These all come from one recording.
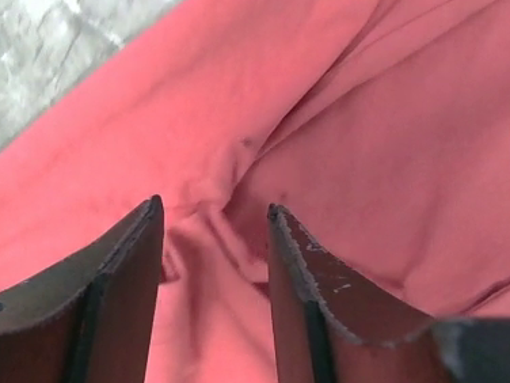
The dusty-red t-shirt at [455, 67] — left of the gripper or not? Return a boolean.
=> false
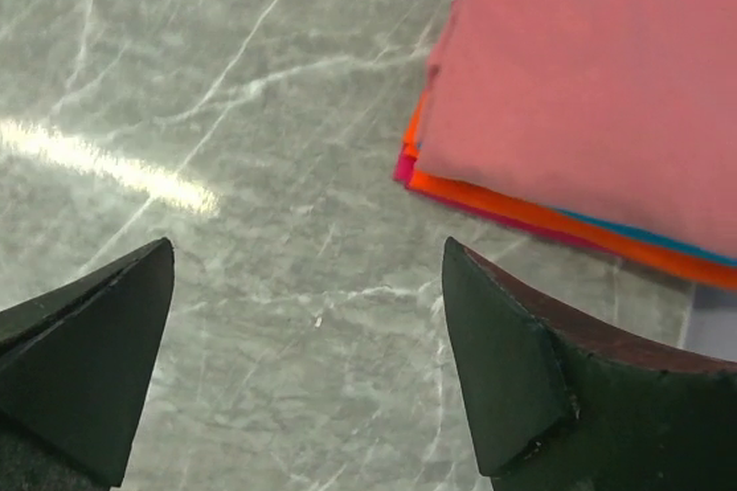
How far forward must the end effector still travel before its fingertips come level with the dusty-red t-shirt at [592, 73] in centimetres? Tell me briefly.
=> 18.0 centimeters or so.
